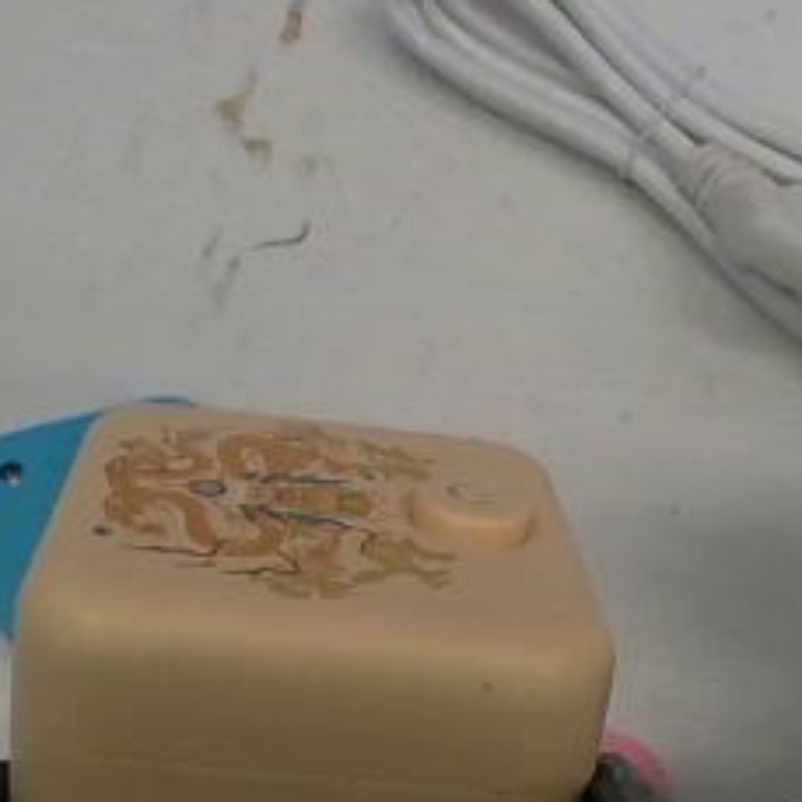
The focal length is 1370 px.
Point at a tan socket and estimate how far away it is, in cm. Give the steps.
Location: (313, 649)
Opposite edges: (14, 725), (578, 787)
Size in the image = √((578 − 14)² + (787 − 725)²) = 567 px
Physical size ≈ 5.3 cm
Distance from the camera = focal length × physical size ÷ size in the image = 1370 × 5.3 ÷ 567 = 12.8 cm
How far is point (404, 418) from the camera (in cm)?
35.6
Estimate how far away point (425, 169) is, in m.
0.37
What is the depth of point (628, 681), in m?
0.34
